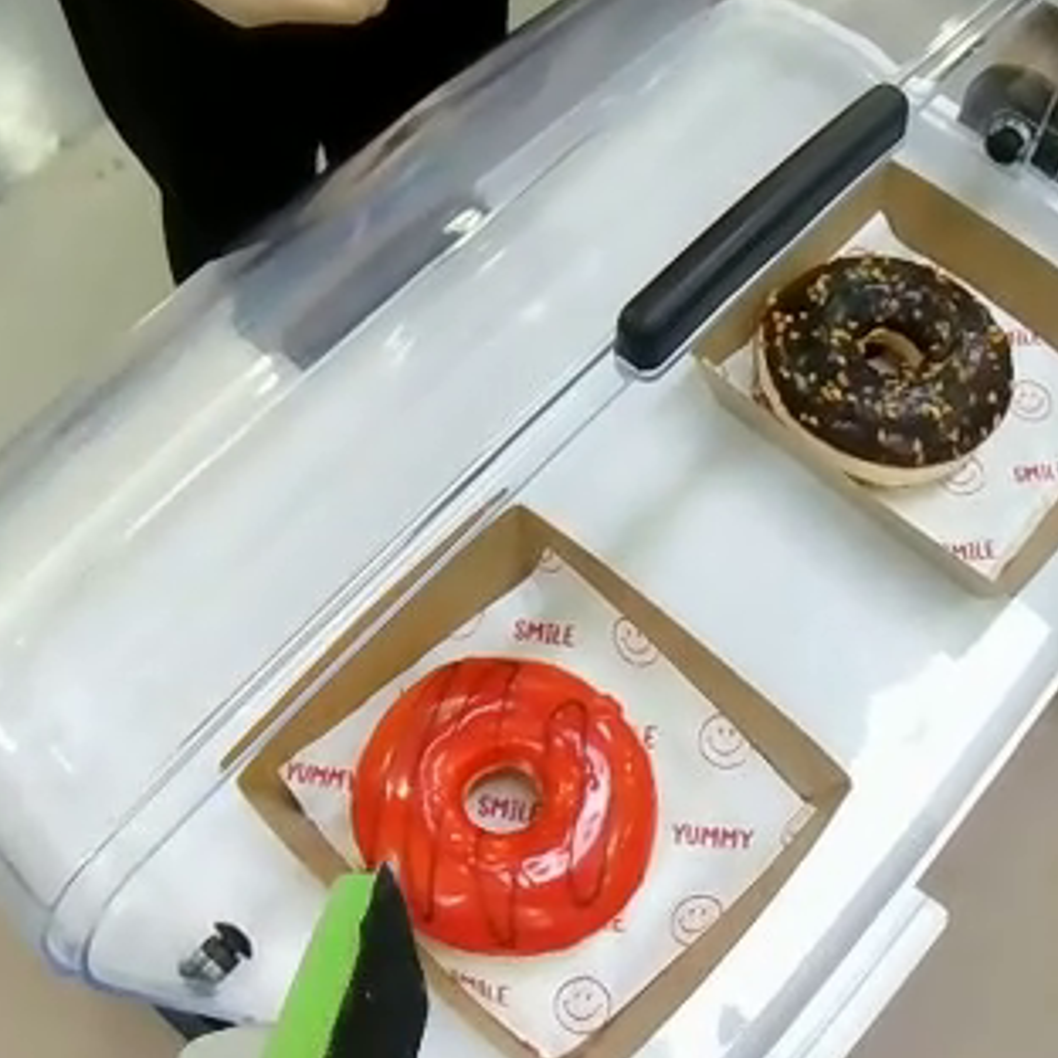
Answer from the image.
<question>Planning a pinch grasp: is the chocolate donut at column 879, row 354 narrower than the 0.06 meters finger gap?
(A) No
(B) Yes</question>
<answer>(A)</answer>
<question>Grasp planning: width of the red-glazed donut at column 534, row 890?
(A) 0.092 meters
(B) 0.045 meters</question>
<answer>(A)</answer>
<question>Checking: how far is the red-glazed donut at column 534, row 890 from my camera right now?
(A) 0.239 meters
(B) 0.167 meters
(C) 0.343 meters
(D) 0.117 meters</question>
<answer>(C)</answer>
